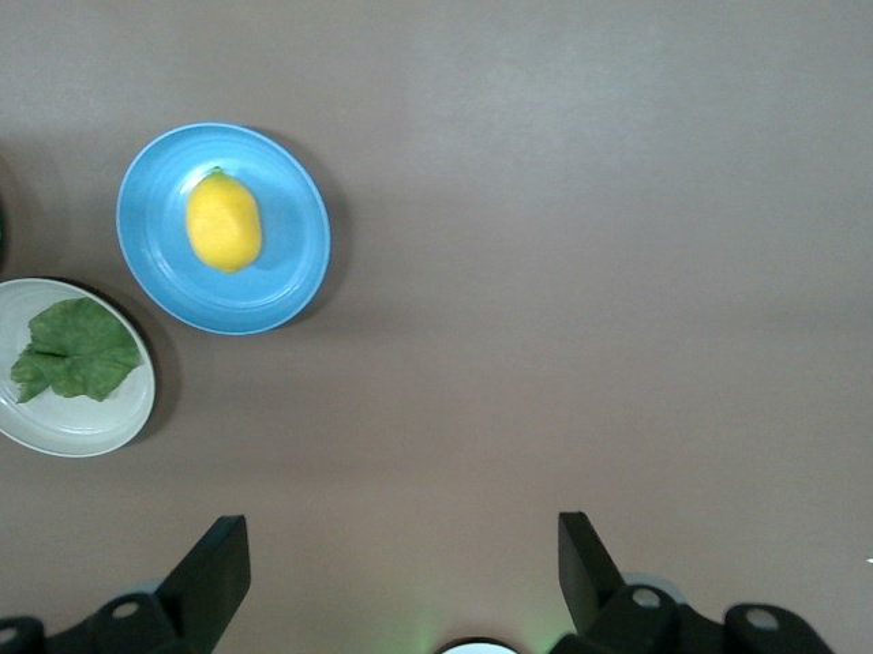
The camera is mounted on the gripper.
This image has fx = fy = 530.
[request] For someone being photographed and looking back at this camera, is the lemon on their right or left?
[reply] right
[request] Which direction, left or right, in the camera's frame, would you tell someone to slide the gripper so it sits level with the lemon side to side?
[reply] left
